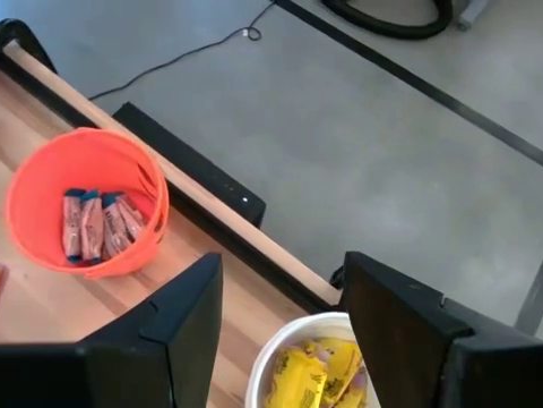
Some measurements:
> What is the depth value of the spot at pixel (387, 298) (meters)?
0.08
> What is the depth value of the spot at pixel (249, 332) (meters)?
0.42
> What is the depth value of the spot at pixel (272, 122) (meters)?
1.55
